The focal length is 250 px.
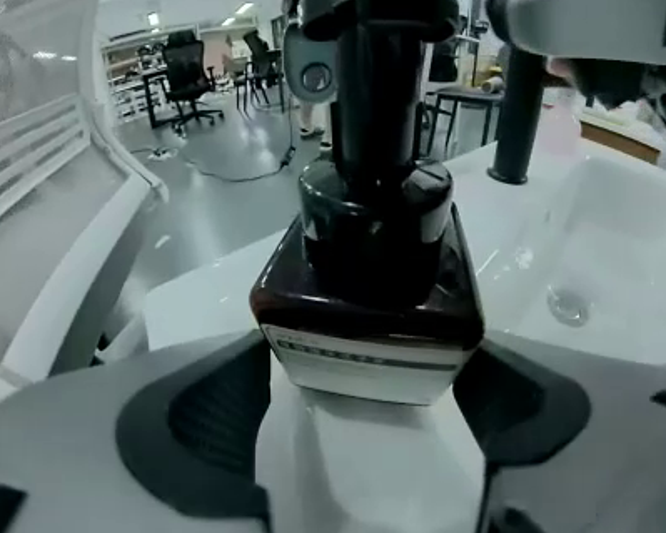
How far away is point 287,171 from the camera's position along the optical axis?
1516mm

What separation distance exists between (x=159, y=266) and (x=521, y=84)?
45.80 inches

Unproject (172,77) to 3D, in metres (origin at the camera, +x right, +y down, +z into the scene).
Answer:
(-1.975, -2.078, 2.205)

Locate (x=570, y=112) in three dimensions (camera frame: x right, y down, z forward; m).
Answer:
(0.383, -0.227, 0.253)

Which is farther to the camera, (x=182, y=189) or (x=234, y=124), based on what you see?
(x=234, y=124)

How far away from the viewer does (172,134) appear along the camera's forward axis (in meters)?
2.359

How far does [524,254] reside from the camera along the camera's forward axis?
0.542 feet

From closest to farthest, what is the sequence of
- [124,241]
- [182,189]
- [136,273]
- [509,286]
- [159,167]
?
[509,286] → [124,241] → [136,273] → [182,189] → [159,167]

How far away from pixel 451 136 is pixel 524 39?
190.1 centimetres

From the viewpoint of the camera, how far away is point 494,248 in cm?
17.0

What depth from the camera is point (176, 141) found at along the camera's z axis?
2.156m

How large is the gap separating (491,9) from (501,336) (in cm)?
12.6

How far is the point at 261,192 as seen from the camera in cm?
133.3

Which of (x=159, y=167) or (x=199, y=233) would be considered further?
(x=159, y=167)

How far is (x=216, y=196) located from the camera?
1.320 metres

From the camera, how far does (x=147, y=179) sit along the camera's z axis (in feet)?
1.345

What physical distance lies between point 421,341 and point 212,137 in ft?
8.735

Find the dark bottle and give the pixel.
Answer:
[373, 228]
